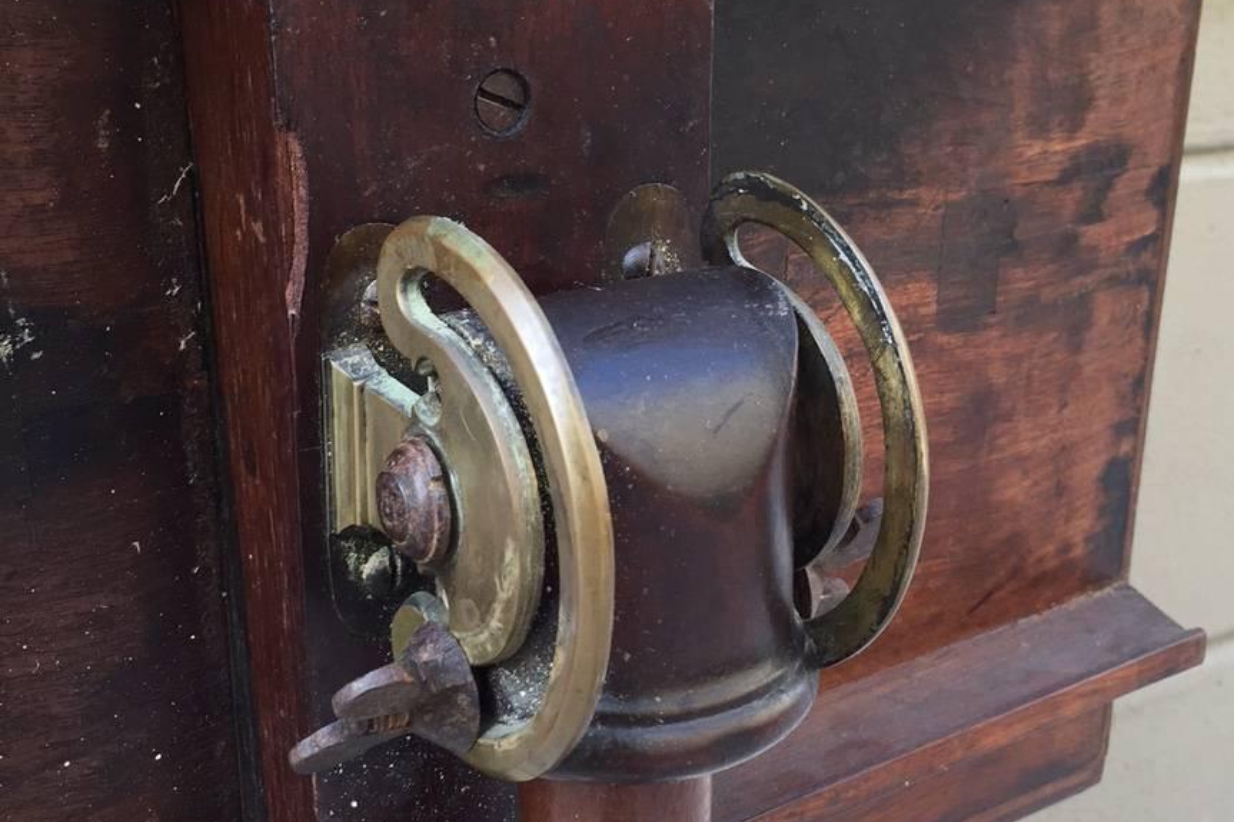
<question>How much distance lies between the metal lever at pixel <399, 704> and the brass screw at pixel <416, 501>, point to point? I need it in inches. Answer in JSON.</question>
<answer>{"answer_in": 1.3}</answer>
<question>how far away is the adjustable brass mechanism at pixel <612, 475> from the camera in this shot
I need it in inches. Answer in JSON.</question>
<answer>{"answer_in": 15.5}</answer>
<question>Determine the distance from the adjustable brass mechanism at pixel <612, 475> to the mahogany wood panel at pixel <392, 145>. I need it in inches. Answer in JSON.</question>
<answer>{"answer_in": 2.9}</answer>
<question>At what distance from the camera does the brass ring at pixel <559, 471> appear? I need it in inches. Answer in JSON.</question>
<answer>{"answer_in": 14.5}</answer>
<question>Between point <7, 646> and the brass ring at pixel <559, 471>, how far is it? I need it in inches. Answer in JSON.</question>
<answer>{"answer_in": 5.2}</answer>
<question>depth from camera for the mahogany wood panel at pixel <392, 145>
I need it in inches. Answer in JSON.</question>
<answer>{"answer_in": 16.6}</answer>
